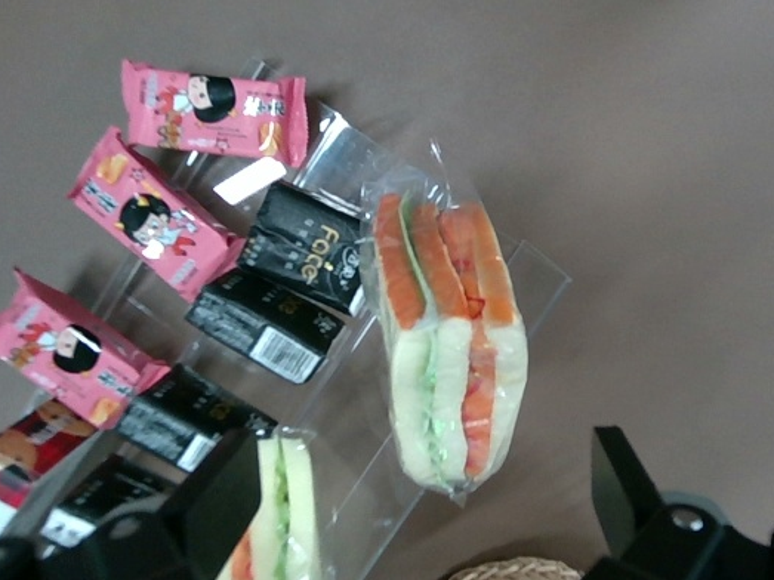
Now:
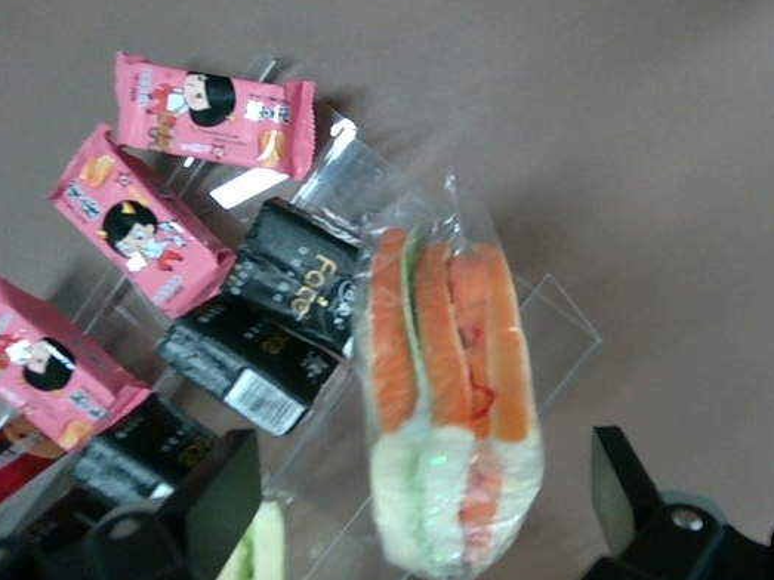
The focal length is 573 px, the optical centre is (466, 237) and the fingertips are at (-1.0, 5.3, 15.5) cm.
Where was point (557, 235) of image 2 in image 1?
[529, 204]
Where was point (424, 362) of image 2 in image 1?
[427, 282]
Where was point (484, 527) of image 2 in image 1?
[483, 420]
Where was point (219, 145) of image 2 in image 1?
[223, 139]
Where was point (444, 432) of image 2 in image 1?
[448, 329]
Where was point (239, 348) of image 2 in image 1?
[259, 309]
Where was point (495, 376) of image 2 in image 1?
[484, 289]
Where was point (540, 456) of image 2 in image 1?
[524, 342]
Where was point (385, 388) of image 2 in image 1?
[399, 301]
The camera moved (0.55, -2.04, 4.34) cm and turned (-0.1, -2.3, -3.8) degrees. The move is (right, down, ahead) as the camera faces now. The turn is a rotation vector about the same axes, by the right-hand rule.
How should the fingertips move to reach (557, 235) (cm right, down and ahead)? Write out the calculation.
In image 1: (529, 204)
Lens distortion: small
Without the rotation = (529, 204) rotated by (0.1, 2.3, 3.8) degrees = (554, 208)
Parallax in y = 208 − 235 = -27 px
Pixels from centre = 208 − 237 = -29 px
Depth = (focal length × move down − pixels from centre × move ahead) / parallax = (573 × (-2.04) − (-29) × 4.34) / (-27) = (-1168.92 − (-125.86)) / (-27) = -1043.06 / (-27) = 38.6 cm
Right of the camera = (x − centre x) × depth / focal length = (557 − 466) × 38.6 / 573 = 6.1 cm
Down from the camera = (y − centre y) × depth / focal length = (235 − 237) × 38.6 / 573 = -0.1 cm
From the fingertips = (right, down, depth) − fingertips = (6.1, -0.1, 38.6) − (-1.0, 5.3, 15.5) = (7.1, -5.4, 23.1) cm
Between the fingers? no
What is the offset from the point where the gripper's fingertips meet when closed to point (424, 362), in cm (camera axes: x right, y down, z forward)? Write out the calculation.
In image 1: (427, 282)
Lens distortion: small
Without the rotation = (427, 282) rotated by (0.1, 2.3, 3.8) degrees = (447, 279)
Parallax in y = 279 − 362 = -83 px
Pixels from centre = 279 − 237 = 42 px
Depth = (focal length × move down − pixels from centre × move ahead) / parallax = (573 × (-2.04) − 42 × 4.34) / (-83) = (-1168.92 − 182.28) / (-83) = -1351.2 / (-83) = 16.3 cm
Right of the camera = (x − centre x) × depth / focal length = (424 − 466) × 16.3 / 573 = -1.2 cm
Down from the camera = (y − centre y) × depth / focal length = (362 − 237) × 16.3 / 573 = 3.6 cm
From the fingertips = (right, down, depth) − fingertips = (-1.2, 3.6, 16.3) − (-1.0, 5.3, 15.5) = (-0.2, -1.7, 0.8) cm
Between the fingers? maybe
